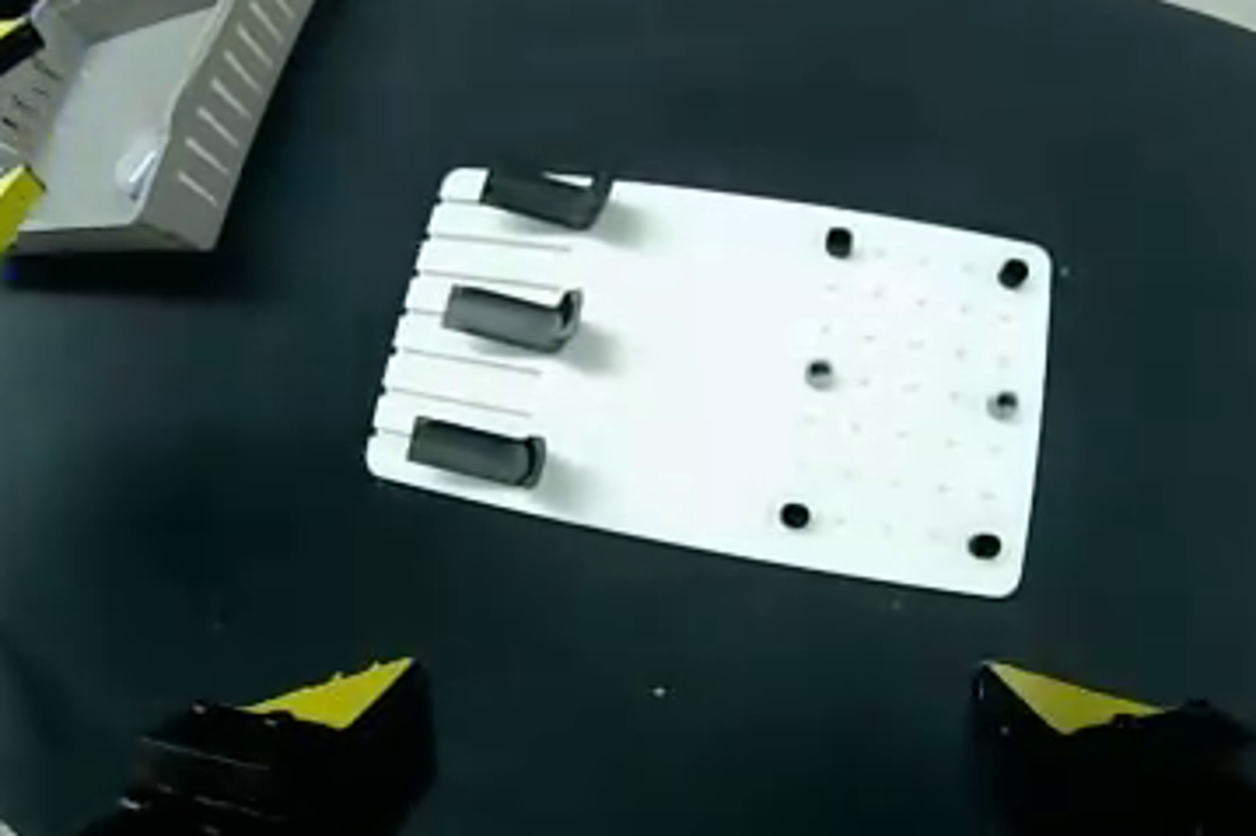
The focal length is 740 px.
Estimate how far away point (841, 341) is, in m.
0.31
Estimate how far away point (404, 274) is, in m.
0.35
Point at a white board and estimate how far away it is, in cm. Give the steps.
Position in the image: (683, 424)
Edges: (688, 545), (749, 197)
Apparent size = √((749 − 688)² + (545 − 197)²) = 353 px
Actual size ≈ 15.9 cm
Depth = focal length × actual size / apparent size = 740 × 15.9 / 353 = 33.3 cm
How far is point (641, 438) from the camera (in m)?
0.31
